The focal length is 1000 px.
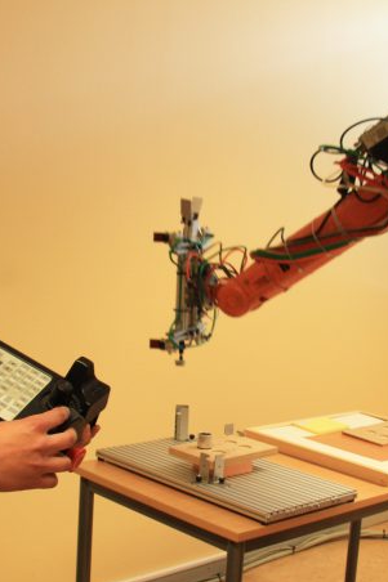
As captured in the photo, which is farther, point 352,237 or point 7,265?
point 7,265

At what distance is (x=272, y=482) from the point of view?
2480 millimetres

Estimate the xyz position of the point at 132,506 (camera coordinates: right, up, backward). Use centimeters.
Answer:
(-15, -53, -242)

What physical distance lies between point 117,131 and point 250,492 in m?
1.36

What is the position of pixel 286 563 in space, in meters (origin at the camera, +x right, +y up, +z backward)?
(0.37, -1.08, -3.89)

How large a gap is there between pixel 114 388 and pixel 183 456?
2.72 feet

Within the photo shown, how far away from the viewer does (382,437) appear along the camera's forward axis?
292 cm

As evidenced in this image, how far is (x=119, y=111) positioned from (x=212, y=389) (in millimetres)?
1085

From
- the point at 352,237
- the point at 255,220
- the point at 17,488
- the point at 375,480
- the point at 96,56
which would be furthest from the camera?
the point at 255,220

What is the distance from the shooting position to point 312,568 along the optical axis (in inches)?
151

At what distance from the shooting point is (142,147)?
330 cm

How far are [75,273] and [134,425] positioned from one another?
60 centimetres

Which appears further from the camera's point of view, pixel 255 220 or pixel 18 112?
pixel 255 220

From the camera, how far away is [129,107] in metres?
3.25

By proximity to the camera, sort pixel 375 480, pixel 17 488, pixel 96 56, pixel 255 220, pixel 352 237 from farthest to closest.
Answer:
pixel 255 220
pixel 96 56
pixel 375 480
pixel 352 237
pixel 17 488

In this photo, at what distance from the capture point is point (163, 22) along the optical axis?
3297mm

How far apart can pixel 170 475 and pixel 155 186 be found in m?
1.21

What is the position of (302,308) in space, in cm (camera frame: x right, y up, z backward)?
(44, -7, -398)

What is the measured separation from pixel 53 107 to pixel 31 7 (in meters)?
0.29

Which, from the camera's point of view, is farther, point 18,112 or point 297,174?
point 297,174

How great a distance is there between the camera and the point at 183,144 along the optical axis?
11.2 ft

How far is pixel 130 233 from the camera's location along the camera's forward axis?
3310mm

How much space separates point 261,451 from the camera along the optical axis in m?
2.62
